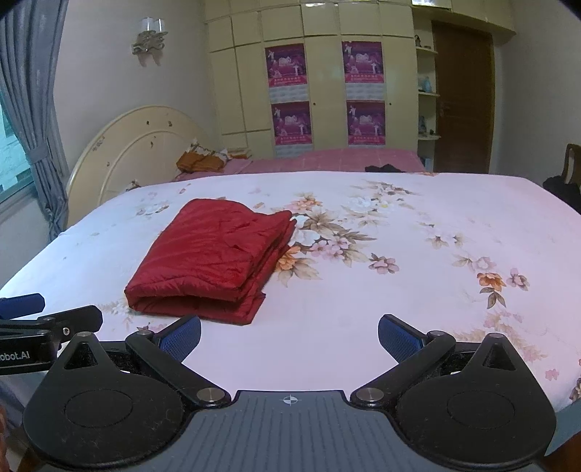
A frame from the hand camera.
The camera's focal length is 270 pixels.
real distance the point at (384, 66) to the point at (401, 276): 260 cm
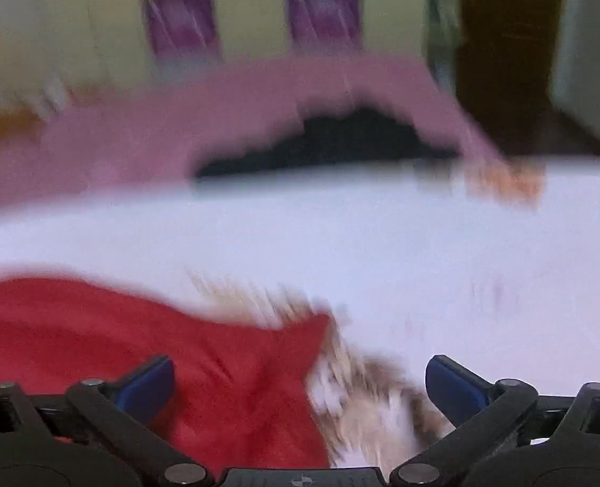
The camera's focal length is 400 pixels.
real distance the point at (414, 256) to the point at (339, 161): 55 cm
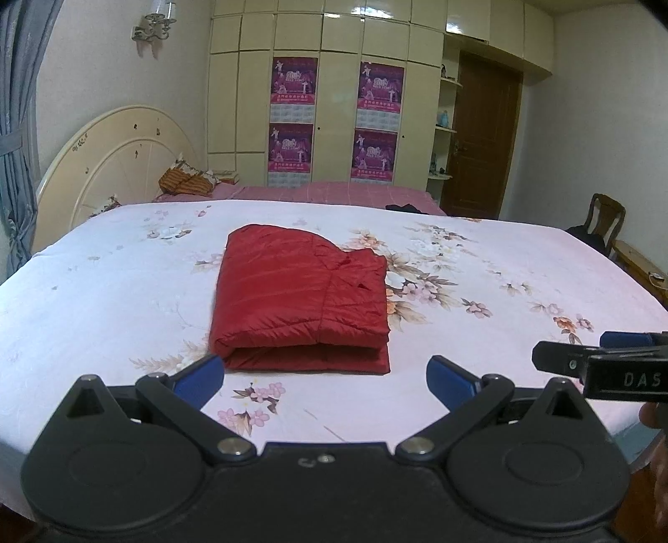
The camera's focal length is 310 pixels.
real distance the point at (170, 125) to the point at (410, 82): 203 cm
